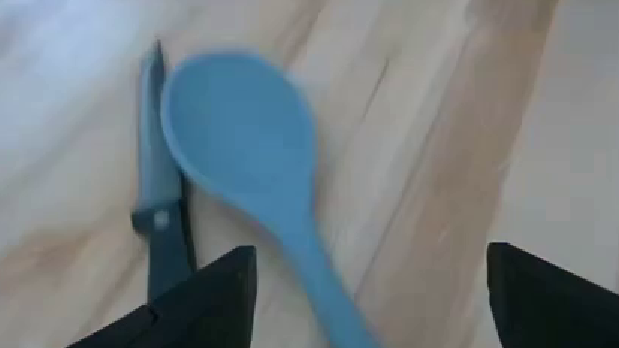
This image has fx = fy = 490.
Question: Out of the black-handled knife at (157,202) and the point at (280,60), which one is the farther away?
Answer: the point at (280,60)

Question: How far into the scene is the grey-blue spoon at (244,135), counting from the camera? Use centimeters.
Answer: 19 cm

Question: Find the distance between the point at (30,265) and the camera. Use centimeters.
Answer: 18 cm

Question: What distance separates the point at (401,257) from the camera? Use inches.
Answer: 7 in

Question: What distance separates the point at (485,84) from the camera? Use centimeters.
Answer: 22 cm

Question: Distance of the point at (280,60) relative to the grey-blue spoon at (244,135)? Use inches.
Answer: 3 in

